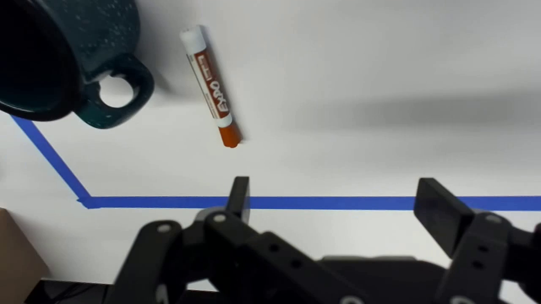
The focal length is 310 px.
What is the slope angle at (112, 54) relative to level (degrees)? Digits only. 88
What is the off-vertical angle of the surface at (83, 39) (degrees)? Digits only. 1
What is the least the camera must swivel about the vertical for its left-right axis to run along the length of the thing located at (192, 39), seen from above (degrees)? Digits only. 75
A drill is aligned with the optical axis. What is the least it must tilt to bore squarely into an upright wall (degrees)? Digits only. 48
